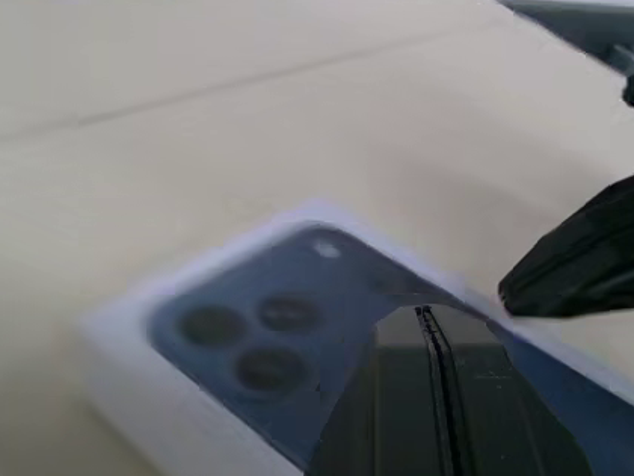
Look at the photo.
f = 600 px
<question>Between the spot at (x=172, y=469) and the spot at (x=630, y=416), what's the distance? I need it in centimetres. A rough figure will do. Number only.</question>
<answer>11</answer>
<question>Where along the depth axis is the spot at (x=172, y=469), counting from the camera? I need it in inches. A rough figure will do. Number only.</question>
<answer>5</answer>
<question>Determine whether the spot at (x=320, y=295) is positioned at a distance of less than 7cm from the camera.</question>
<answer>no</answer>
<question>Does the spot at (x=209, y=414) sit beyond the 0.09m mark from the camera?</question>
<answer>yes</answer>
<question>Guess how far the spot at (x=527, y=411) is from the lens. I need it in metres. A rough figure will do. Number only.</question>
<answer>0.07</answer>
